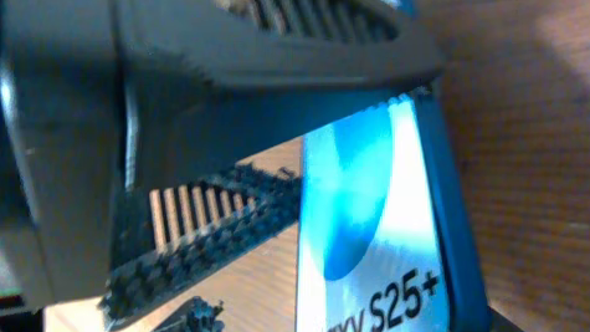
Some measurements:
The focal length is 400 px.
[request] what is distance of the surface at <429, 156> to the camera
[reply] 9 cm
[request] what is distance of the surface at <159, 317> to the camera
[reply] 31 cm
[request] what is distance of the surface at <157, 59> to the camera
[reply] 5 cm
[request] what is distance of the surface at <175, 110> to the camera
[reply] 5 cm
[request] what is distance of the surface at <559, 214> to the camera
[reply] 11 cm
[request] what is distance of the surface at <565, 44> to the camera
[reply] 12 cm
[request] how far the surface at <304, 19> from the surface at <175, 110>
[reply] 4 cm
